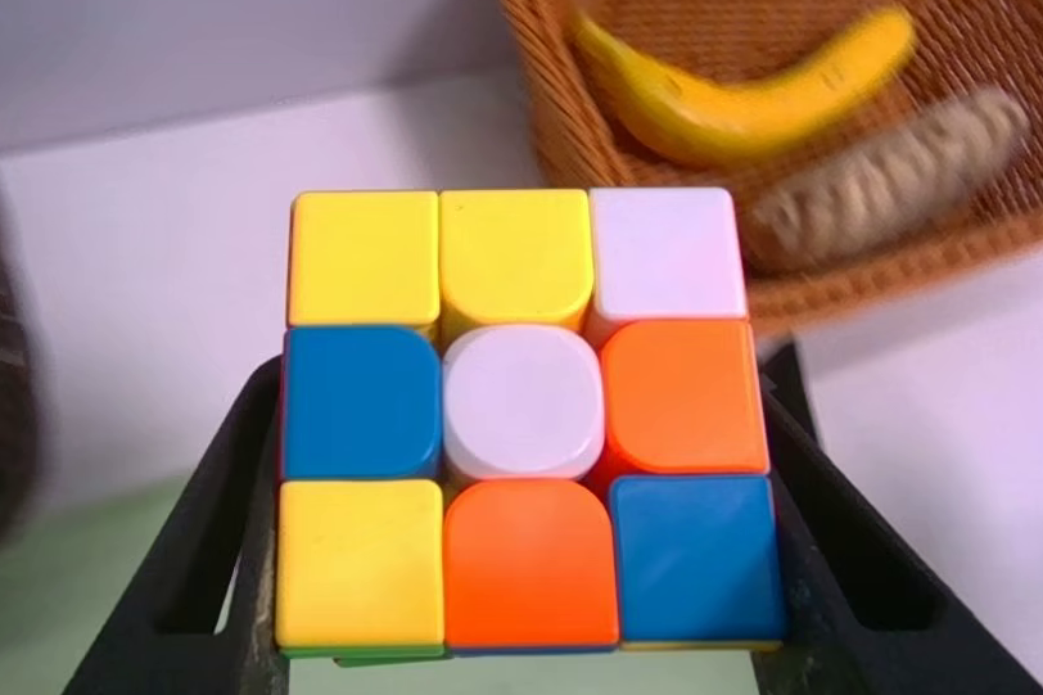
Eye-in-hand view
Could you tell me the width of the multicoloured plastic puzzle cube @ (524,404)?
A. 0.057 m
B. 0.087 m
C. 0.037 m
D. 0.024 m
A
